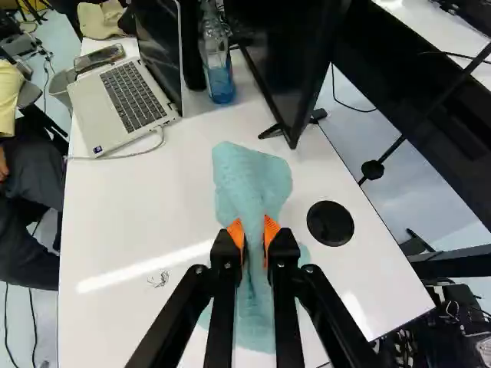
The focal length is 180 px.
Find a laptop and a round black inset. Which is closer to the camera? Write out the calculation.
Laptop: at (121, 101), depth ≈ 48.3 cm
Round black inset: at (330, 221), depth ≈ 35.1 cm
Depths: 35.1 < 48.3
Closer to the camera: round black inset
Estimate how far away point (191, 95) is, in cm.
50.8
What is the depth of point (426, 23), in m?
0.28
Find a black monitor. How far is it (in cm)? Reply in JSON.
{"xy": [285, 38], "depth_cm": 27.7}
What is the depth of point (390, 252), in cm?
33.0
